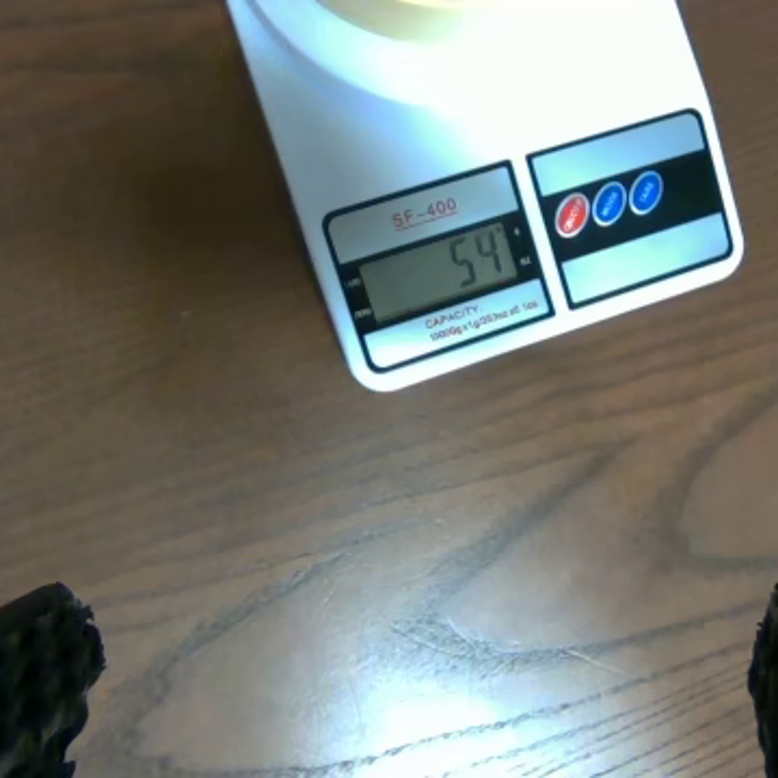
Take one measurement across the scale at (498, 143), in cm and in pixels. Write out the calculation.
Actual size ≈ 15.1 cm
Edge pixels: (294, 201), (696, 69)
Size in pixels = √((696 − 294)² + (201 − 69)²) = 423 px
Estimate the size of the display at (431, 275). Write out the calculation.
Actual size ≈ 5.1 cm
Edge pixels: (367, 297), (509, 249)
Size in pixels = √((509 − 367)² + (297 − 249)²) = 150 px
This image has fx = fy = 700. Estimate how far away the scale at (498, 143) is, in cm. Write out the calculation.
Distance from the camera = focal length × actual size ÷ size in pixels = 700 × 15.1 ÷ 423 = 25.0 cm
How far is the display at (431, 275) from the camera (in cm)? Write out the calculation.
Distance from the camera = focal length × actual size ÷ size in pixels = 700 × 5.1 ÷ 150 = 23.8 cm
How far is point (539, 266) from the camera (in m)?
0.244
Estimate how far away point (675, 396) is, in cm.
26.8
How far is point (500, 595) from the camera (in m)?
0.256
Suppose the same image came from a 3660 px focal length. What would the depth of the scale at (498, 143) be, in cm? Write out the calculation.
Distance from the camera = focal length × actual size ÷ size in pixels = 3660 × 15.1 ÷ 423 = 130.7 cm
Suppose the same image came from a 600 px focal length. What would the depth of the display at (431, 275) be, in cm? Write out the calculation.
Distance from the camera = focal length × actual size ÷ size in pixels = 600 × 5.1 ÷ 150 = 20.4 cm
